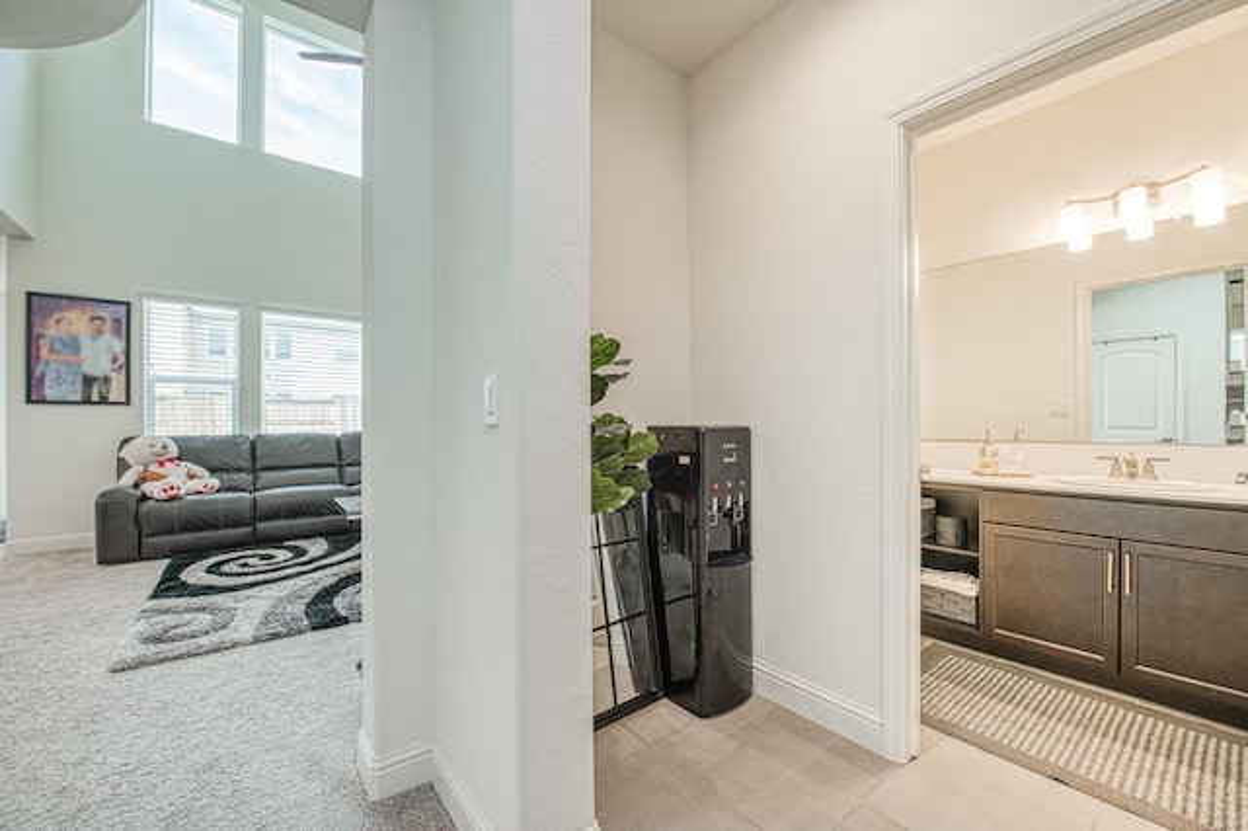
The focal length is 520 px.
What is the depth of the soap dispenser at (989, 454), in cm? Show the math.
Edge pixels: (991, 430), (987, 474)
Physical size ≈ 24.4 cm
Size in the image = √((991 - 987)² + (474 - 430)²) = 44 px
Depth = focal length · physical size / size in the image = 520 · 24.4 / 44 = 288.4 cm
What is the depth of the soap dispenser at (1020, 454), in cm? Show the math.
Edge pixels: (1016, 427), (1018, 474)
Physical size ≈ 25.6 cm
Size in the image = √((1018 - 1016)² + (474 - 427)²) = 47 px
Depth = focal length · physical size / size in the image = 520 · 25.6 / 47 = 283.2 cm
